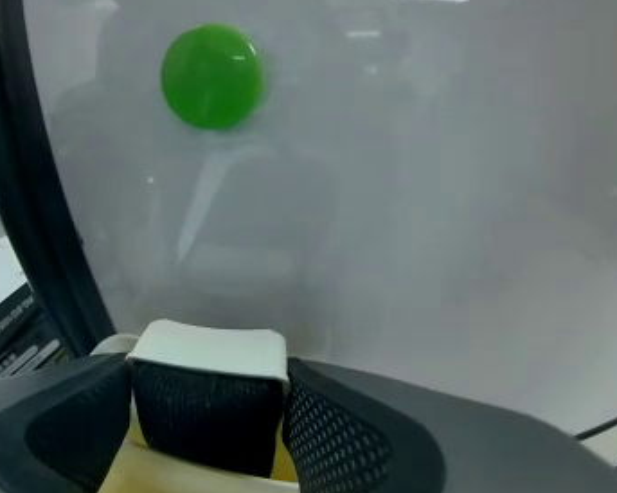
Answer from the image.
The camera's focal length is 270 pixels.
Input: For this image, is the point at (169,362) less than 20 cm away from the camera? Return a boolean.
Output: true
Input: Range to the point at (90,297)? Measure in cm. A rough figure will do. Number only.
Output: 11
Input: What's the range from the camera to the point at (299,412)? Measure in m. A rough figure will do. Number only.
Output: 0.08
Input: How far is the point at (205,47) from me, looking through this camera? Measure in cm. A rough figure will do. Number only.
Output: 6
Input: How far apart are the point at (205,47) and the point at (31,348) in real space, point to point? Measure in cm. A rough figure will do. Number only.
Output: 66
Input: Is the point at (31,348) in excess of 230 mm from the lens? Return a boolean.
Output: true
